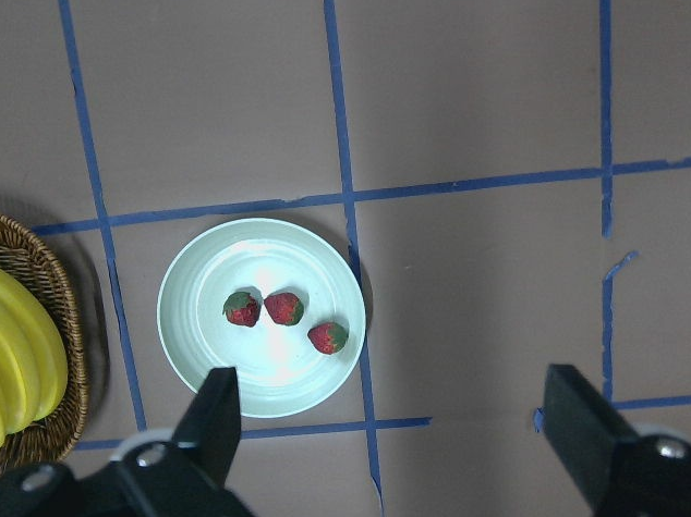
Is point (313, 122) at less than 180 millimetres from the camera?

no

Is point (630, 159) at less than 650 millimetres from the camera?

yes

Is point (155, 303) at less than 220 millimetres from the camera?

no

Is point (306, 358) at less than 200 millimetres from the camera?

no

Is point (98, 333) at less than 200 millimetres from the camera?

no

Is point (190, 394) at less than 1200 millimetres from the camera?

yes

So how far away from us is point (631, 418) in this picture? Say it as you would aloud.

five hundred one millimetres

